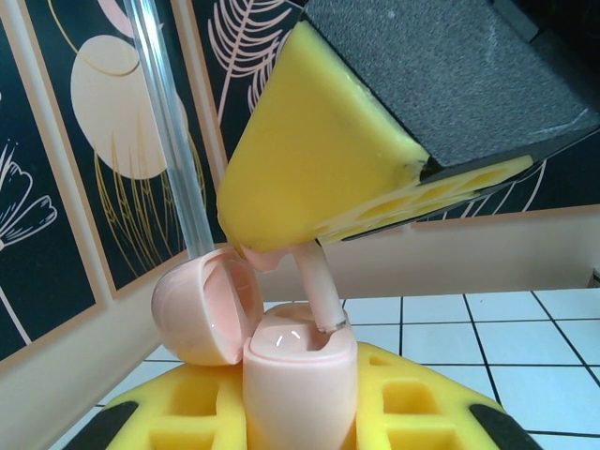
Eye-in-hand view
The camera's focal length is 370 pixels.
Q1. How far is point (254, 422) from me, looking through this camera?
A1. about 5.9 centimeters

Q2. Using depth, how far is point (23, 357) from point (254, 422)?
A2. about 52.7 centimeters

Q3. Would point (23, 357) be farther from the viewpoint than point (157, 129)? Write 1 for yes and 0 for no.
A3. 0

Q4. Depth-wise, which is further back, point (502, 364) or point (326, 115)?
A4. point (502, 364)

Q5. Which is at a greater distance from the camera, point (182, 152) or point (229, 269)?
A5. point (182, 152)

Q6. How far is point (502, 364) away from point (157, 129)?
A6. about 70.0 centimeters

